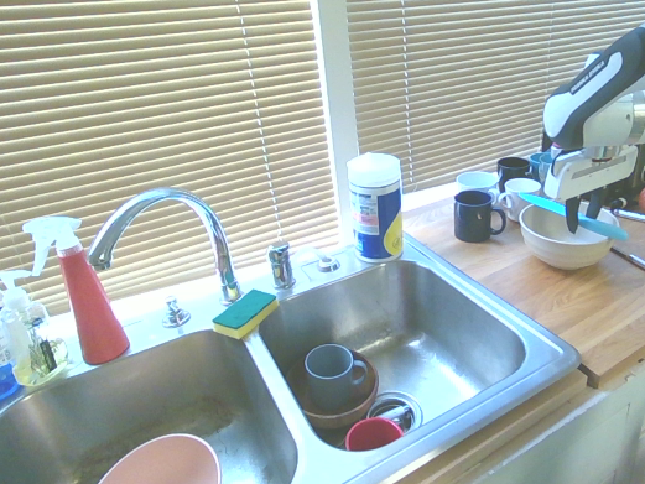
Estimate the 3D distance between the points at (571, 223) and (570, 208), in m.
0.03
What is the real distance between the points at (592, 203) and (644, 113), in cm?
28.2
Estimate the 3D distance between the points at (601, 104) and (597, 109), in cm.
1.6
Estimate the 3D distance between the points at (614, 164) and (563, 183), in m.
0.13
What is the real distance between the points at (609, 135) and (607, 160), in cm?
15.3
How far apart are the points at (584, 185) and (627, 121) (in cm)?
19.4
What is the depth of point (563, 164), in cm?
84.6
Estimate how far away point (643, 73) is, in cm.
56.9
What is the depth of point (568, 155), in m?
0.86
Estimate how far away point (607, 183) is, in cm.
93.0
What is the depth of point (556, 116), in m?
0.73
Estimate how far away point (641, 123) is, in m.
0.72
